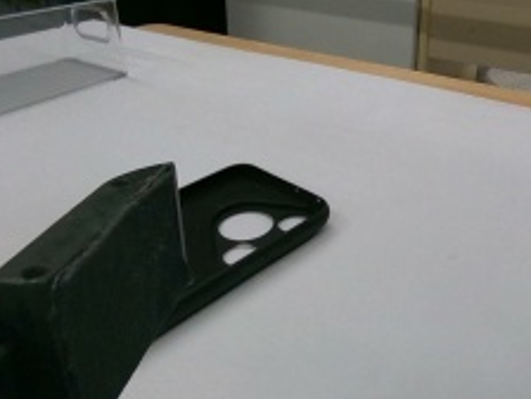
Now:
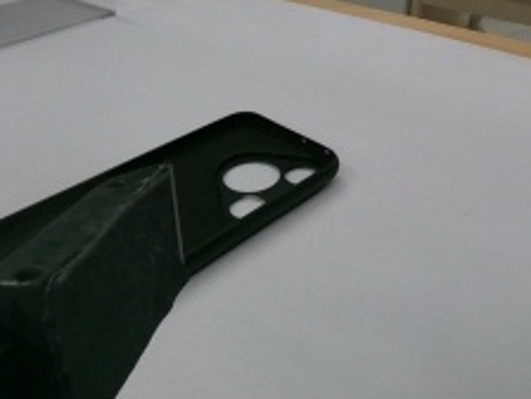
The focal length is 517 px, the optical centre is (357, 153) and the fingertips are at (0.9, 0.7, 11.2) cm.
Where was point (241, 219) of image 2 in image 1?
[232, 265]
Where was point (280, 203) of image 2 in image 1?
[272, 249]
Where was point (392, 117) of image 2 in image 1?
[385, 166]
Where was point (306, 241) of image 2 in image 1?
[295, 286]
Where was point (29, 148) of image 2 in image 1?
[37, 202]
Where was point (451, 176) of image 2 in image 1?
[442, 222]
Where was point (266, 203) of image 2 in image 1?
[258, 249]
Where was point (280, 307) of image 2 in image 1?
[266, 351]
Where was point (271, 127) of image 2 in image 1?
[267, 178]
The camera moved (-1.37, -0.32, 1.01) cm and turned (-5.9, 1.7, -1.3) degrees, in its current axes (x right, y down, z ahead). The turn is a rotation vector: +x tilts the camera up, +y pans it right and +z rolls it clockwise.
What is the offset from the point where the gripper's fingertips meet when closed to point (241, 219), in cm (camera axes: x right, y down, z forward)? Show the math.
Match in image 1: (232, 265)
Lens distortion: small
Without the rotation = (232, 265) rotated by (5.9, -1.7, 1.3) degrees = (216, 208)
Parallax in x = 216 - 241 = -25 px
Pixels from centre = 216 - 357 = -141 px
Depth = (focal length * move right - pixels from centre * move ahead) / parallax = (517 * (-1.37) - (-141) * 1.01) / (-25) = (-708.29 - (-142.41)) / (-25) = -565.88 / (-25) = 22.6 cm
Right of the camera = (x - centre x) * depth / focal length = (241 - 357) * 22.6 / 517 = -5.1 cm
Down from the camera = (y - centre y) * depth / focal length = (219 - 153) * 22.6 / 517 = 2.9 cm
From the fingertips = (right, down, depth) - fingertips = (-5.1, 2.9, 22.6) - (0.9, 0.7, 11.2) = (-6.0, 2.2, 11.4) cm
Between the fingers? no
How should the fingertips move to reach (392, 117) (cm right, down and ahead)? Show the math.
Match in image 1: (385, 166)
Lens distortion: small
Without the rotation = (385, 166) rotated by (5.9, -1.7, 1.3) degrees = (370, 113)
Parallax in x = 370 - 392 = -22 px
Pixels from centre = 370 - 357 = 13 px
Depth = (focal length * move right - pixels from centre * move ahead) / parallax = (517 * (-1.37) - 13 * 1.01) / (-22) = (-708.29 - 13.13) / (-22) = -721.42 / (-22) = 32.8 cm
Right of the camera = (x - centre x) * depth / focal length = (392 - 357) * 32.8 / 517 = 2.2 cm
Down from the camera = (y - centre y) * depth / focal length = (117 - 153) * 32.8 / 517 = -2.3 cm
From the fingertips = (right, down, depth) - fingertips = (2.2, -2.3, 32.8) - (0.9, 0.7, 11.2) = (1.3, -3.0, 21.6) cm
Between the fingers? no
